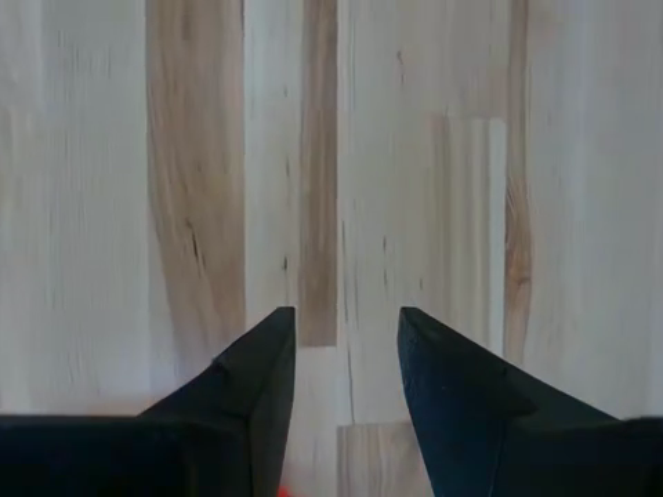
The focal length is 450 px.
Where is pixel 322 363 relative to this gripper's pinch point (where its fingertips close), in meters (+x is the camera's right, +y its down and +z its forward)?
(-0.010, 0.037, 0.110)

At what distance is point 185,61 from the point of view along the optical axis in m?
0.204

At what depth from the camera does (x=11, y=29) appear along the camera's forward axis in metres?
0.189

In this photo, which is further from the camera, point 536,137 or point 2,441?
point 536,137

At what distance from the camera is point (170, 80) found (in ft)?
0.665

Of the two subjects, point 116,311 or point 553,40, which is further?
point 553,40

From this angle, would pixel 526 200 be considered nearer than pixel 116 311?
No

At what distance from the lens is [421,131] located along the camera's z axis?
225 mm

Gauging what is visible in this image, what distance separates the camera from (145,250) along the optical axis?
0.203 metres

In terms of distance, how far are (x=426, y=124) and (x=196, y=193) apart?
11.7 cm

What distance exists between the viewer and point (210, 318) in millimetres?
209

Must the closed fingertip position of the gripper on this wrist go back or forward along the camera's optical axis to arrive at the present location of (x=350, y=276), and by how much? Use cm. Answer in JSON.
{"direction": "forward", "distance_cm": 11.1}

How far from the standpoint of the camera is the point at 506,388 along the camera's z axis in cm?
6.8

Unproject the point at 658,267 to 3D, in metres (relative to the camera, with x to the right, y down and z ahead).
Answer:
(0.180, 0.010, 0.252)

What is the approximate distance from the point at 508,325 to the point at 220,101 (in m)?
0.184

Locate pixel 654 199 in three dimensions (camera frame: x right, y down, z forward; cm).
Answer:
(17.6, -2.7, 25.0)

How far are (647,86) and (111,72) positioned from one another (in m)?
0.274

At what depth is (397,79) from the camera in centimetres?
22.2

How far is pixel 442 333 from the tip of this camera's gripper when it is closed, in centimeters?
2.5

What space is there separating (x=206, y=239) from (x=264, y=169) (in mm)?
43

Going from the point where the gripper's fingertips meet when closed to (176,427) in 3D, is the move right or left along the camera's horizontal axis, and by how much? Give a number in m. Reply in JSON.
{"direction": "left", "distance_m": 0.018}

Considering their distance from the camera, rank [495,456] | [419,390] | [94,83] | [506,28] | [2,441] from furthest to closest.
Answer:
[506,28] → [94,83] → [419,390] → [495,456] → [2,441]

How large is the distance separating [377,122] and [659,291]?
18.4 centimetres

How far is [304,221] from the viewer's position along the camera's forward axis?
0.216 meters

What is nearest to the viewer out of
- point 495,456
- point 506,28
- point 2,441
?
point 2,441

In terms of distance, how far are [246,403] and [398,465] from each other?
19.5 centimetres

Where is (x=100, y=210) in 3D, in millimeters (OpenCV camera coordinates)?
(-105, -17, 198)
